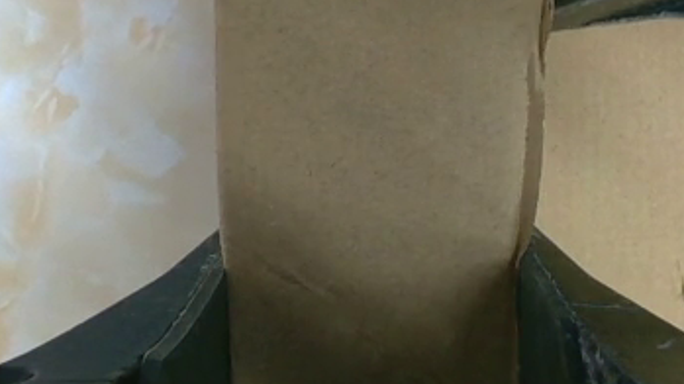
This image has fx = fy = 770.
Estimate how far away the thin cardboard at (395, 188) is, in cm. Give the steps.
Real span ≈ 4.7 cm
Opposite edges: (220, 188), (536, 188)
Span in pixels = 536 − 220 = 316 px
Distance from the camera = focal length × real span ÷ span in pixels = 770 × 4.7 ÷ 316 = 11.5 cm
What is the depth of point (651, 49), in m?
0.211
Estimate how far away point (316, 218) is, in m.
0.111
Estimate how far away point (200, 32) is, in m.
0.200
